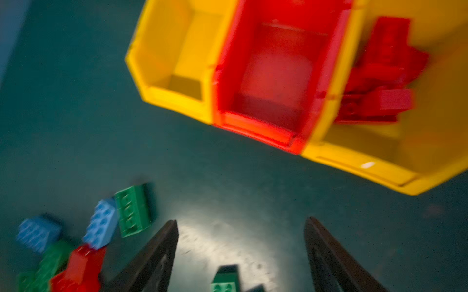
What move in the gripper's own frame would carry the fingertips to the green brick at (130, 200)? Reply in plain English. In the end effector's own frame, reaching the green brick at (130, 200) takes a move of 0.16 metres left, 0.11 metres down and 0.12 metres forward.
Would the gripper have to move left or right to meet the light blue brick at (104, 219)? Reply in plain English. Pretty sure it's left.
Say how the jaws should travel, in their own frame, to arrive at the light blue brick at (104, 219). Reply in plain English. Go 0.20 metres left, 0.14 metres down and 0.12 metres forward.
